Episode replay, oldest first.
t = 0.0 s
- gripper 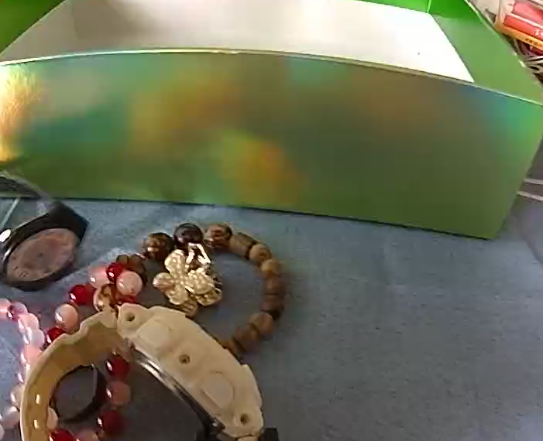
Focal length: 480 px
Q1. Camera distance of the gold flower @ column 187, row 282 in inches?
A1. Around 6.2 inches

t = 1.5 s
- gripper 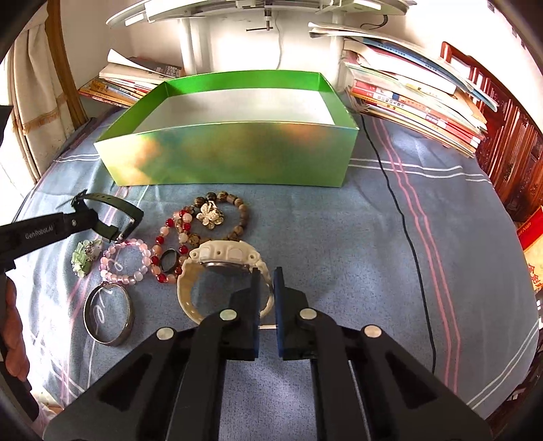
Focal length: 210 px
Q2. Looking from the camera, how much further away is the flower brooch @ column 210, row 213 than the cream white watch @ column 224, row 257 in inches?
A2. Around 2.0 inches

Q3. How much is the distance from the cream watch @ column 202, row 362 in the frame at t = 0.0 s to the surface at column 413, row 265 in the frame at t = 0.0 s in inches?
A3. Around 4.2 inches

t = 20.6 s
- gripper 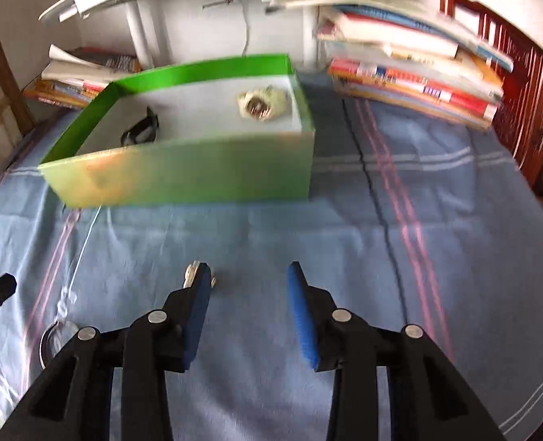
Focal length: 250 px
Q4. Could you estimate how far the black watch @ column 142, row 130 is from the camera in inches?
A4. Around 11.1 inches

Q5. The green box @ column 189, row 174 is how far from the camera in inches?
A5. Around 7.5 inches

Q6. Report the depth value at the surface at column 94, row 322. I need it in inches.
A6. Around 6.0 inches

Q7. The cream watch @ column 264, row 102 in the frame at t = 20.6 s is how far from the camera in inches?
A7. Around 10.9 inches

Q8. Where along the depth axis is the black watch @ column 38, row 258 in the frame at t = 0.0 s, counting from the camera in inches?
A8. Around 6.2 inches

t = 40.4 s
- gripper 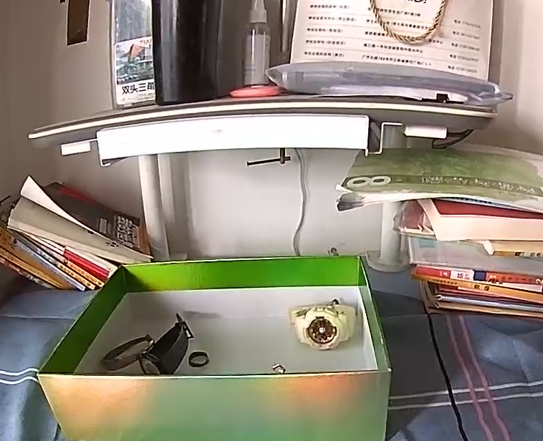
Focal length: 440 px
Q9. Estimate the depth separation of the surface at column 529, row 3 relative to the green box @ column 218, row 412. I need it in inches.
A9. Around 9.7 inches

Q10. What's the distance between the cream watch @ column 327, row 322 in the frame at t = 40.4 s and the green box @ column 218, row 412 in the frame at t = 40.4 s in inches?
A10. Around 6.3 inches

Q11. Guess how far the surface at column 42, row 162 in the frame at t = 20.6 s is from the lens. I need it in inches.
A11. Around 6.7 inches

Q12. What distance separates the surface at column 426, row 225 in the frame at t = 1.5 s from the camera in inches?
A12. Around 7.1 inches

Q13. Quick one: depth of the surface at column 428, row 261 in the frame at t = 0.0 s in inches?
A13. Around 7.4 inches

